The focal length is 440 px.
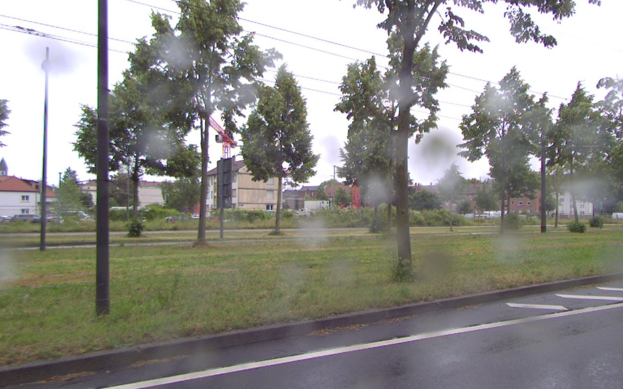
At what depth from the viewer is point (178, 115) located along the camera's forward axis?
17.5 m

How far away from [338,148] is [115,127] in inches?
747

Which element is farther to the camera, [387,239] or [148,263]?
[387,239]

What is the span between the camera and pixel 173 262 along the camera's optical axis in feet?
40.1

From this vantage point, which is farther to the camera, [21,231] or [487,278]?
[21,231]

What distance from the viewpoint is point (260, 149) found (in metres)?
32.0

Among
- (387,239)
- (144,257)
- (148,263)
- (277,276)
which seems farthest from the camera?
(387,239)

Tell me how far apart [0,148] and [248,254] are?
1847 centimetres

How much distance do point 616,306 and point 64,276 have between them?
34.8 ft

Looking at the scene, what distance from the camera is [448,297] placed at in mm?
6687

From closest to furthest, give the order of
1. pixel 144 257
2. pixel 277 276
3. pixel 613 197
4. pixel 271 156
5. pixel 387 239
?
1. pixel 277 276
2. pixel 144 257
3. pixel 387 239
4. pixel 271 156
5. pixel 613 197

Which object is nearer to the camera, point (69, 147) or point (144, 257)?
point (144, 257)

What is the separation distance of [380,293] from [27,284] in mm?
6707

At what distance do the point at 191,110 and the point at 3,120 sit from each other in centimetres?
1091

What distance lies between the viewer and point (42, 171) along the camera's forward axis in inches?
566

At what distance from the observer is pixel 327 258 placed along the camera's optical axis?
509 inches

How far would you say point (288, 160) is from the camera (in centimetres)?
3330

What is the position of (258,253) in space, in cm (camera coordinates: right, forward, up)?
(-186, 1525, -195)

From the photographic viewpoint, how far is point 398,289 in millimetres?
7381

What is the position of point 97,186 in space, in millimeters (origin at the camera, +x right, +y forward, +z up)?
(-2450, 5070, 89)

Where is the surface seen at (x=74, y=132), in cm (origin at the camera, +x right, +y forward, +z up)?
(-1413, 2656, 353)

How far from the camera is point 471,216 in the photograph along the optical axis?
6385 cm

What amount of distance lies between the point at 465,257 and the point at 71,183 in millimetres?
49479
